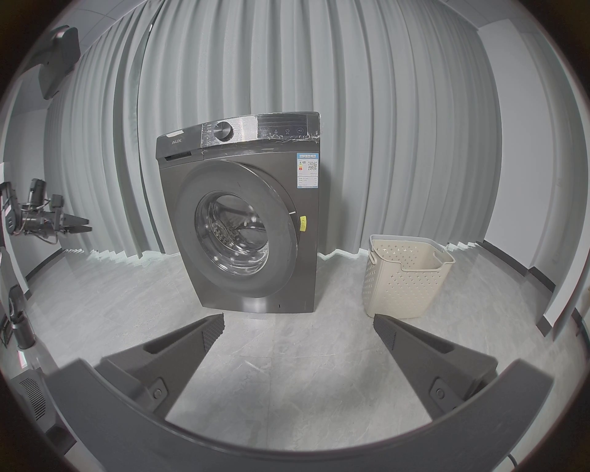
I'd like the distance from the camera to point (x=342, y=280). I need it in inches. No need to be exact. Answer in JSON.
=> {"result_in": 39}
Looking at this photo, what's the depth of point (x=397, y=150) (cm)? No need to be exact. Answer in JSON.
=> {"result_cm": 95}
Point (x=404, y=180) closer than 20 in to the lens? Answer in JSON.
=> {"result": false}
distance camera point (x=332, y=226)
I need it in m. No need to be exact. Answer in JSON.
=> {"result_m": 1.17}
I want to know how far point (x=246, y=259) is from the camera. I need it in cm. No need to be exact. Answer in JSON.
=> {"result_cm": 63}
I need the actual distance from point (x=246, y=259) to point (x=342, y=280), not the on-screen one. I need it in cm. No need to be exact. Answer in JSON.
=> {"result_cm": 65}
